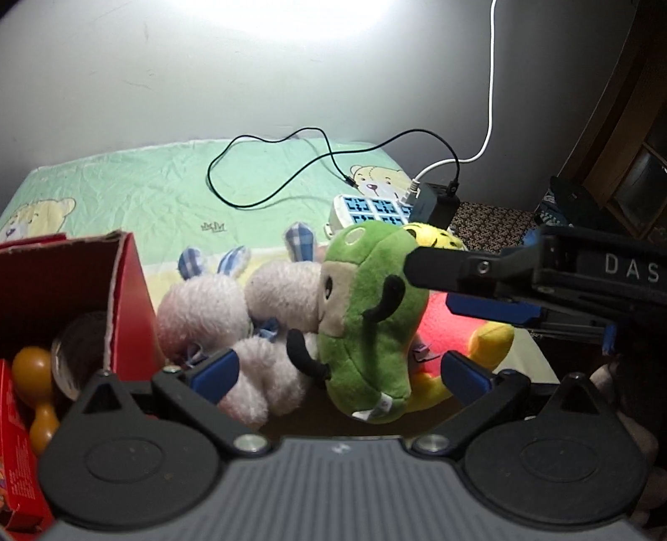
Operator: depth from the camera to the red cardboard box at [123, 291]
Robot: 14.1 centimeters
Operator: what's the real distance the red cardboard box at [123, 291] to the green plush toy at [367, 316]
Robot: 13.8 centimeters
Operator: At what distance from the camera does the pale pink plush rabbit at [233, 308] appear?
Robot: 21.6 centimeters
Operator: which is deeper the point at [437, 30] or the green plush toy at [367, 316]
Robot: The point at [437, 30]
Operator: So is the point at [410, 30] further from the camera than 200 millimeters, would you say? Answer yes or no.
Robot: Yes
